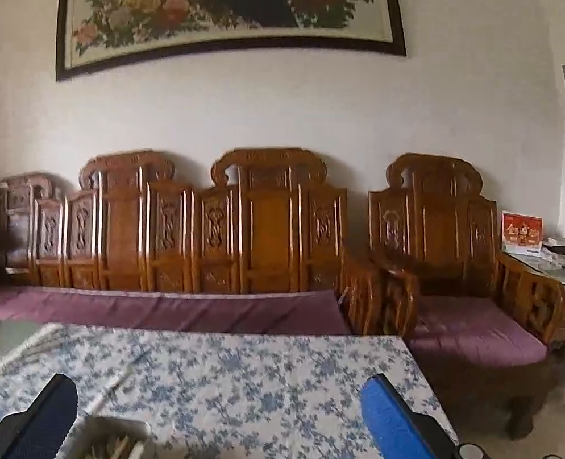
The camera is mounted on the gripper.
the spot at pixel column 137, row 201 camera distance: 1.57 m
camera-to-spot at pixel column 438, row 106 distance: 1.55 m
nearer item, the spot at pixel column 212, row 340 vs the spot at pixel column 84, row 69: the spot at pixel column 212, row 340
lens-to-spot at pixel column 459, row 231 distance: 1.54 m
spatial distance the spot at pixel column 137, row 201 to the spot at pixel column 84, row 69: 0.82 m
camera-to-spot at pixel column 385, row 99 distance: 1.55 m
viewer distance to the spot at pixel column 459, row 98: 1.54 m
